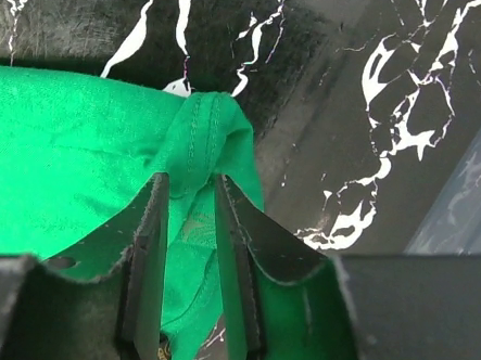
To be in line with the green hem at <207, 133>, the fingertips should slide 7 mm to the right.
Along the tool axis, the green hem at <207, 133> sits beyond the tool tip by 22 mm.
